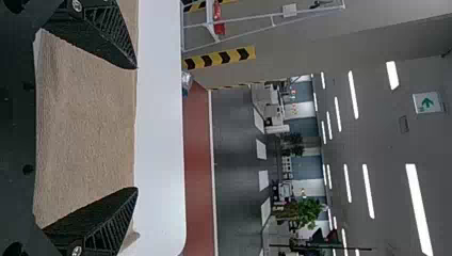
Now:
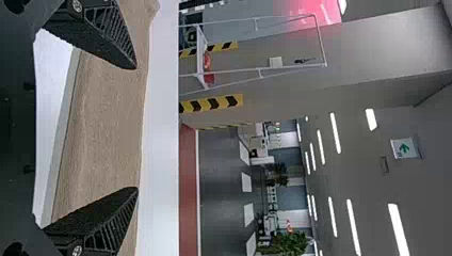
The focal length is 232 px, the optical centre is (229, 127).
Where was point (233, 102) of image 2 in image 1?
[245, 55]
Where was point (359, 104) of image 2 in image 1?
[380, 53]
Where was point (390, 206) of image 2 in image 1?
[408, 166]
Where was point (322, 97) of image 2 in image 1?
[339, 47]
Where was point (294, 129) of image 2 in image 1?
[311, 98]
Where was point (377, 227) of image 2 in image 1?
[393, 189]
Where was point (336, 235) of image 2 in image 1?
[350, 200]
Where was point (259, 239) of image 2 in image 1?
[274, 204]
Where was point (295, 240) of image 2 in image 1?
[309, 206]
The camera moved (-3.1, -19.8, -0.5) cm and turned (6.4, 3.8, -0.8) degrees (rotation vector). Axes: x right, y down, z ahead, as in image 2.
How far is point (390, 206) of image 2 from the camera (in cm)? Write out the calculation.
Match in image 1: (408, 166)
Lens distortion: small
Without the rotation = (408, 166) rotated by (-6.4, -3.8, 0.8) degrees = (388, 193)
Parallax in y = 193 - 206 = -13 px
Pixels from centre = 193 - 127 = 66 px
Depth = (focal length * move down - pixels from centre * move ahead) / parallax = (232 * (-19.8) - 66 * (-0.5)) / (-13) = (-4593.6 - (-33)) / (-13) = -4560.6 / (-13) = 350.8 cm
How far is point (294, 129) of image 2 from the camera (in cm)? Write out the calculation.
Match in image 1: (311, 98)
Lens distortion: small
Without the rotation = (311, 98) rotated by (-6.4, -3.8, 0.8) degrees = (294, 125)
Parallax in y = 125 - 129 = -4 px, too small to triangulate
Depth by eye ~ 1330.6 cm
